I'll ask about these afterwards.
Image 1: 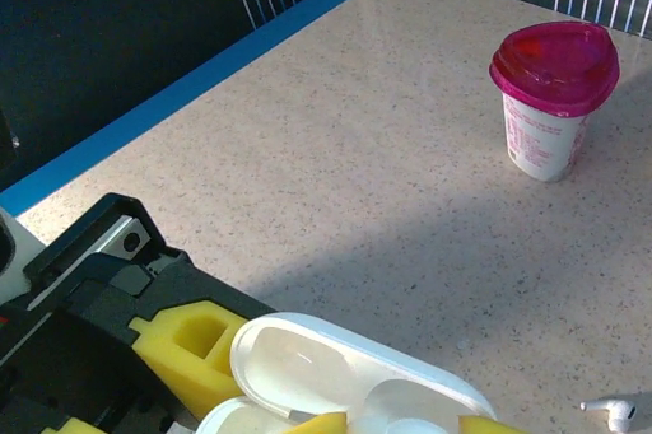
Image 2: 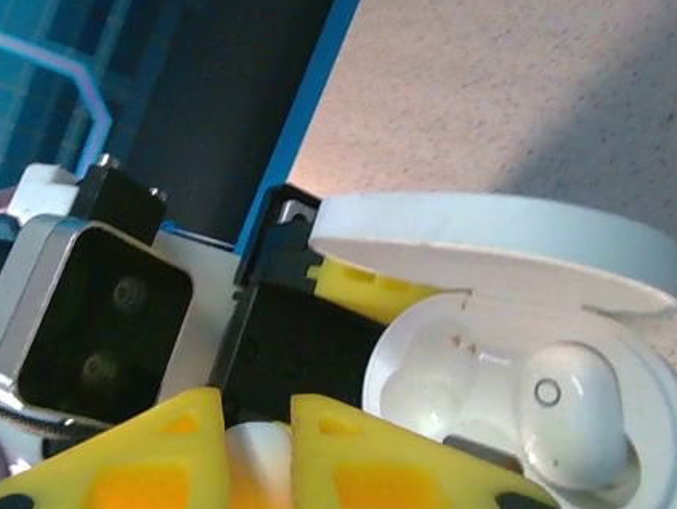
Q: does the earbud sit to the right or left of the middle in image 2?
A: right
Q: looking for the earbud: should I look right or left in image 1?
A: right
